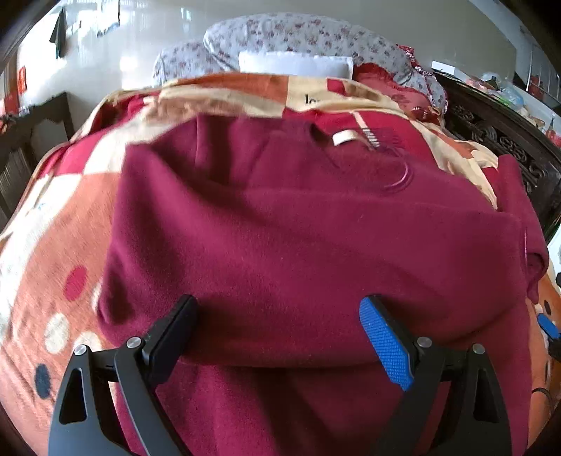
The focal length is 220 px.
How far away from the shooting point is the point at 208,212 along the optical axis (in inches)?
4.93

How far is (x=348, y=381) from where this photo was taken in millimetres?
89

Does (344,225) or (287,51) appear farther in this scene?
(287,51)

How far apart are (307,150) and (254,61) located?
2.212ft

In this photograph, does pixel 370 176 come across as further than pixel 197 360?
Yes

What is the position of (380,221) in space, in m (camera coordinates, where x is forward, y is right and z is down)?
(0.137, 0.070, -0.010)

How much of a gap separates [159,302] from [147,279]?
1.6cm

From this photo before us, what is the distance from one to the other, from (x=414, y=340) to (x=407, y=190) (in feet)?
0.43

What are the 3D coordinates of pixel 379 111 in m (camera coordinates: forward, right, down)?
(0.329, 0.190, -0.238)

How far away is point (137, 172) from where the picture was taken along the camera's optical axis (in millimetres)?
133

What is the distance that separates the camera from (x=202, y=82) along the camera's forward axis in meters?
0.34

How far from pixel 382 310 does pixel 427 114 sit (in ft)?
2.60

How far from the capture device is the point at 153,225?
4.96 inches

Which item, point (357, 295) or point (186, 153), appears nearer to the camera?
point (357, 295)

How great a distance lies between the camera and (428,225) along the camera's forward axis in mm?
132

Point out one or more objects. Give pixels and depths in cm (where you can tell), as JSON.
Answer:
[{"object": "bed", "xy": [46, 266]}, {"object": "maroon sweater", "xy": [298, 253], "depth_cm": 12.1}]

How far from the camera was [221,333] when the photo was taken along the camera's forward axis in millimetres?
98

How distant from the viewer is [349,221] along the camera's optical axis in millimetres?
138
